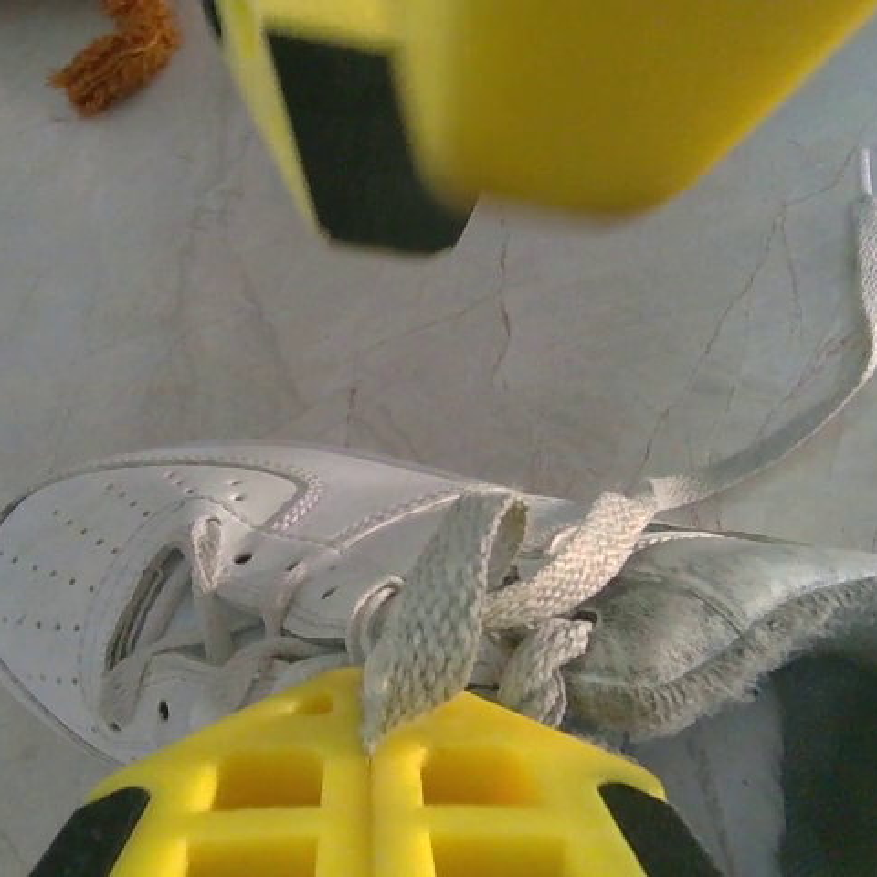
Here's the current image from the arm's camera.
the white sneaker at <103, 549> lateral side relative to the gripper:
left
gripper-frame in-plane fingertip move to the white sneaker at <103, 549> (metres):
0.062 to the left, then 0.024 down
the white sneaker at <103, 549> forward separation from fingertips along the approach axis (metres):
0.072
